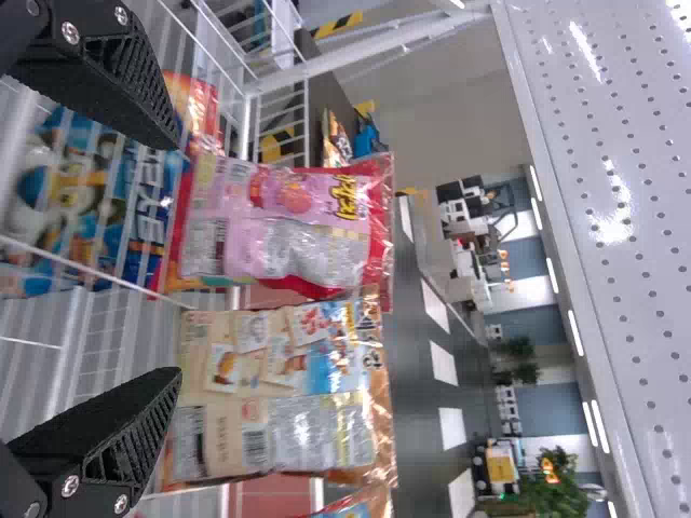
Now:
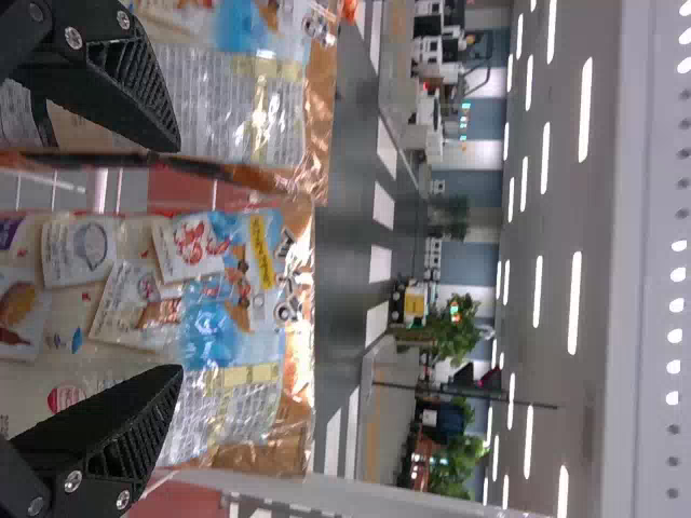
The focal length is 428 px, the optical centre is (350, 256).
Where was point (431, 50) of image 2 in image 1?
[457, 210]
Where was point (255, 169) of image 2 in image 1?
[340, 471]
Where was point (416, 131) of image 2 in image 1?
[459, 283]
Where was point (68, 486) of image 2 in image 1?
on the gripper
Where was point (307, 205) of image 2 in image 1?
[381, 491]
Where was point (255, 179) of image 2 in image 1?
[340, 477]
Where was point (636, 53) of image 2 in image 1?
[596, 352]
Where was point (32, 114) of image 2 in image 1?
[191, 457]
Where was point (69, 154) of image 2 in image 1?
[212, 480]
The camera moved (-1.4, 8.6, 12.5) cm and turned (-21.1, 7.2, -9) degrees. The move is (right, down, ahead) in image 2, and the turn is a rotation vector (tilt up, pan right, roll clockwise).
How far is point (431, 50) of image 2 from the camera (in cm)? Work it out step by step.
Same point in image 1: (457, 210)
Lens distortion: small
Corrected for the turn = (457, 210) rotated by (21.1, -7.2, 9) degrees = (429, 55)
Shift in y = 55 − 50 = 5 px, too small to triangulate
Depth ≈ 711.3 cm
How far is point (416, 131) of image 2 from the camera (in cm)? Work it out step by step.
Same point in image 1: (459, 283)
Lens distortion: small
Corrected for the turn = (459, 283) rotated by (21.1, -7.2, 9) degrees = (413, 136)
Shift in y = 136 − 131 = 5 px, too small to triangulate
Depth ≈ 724.2 cm
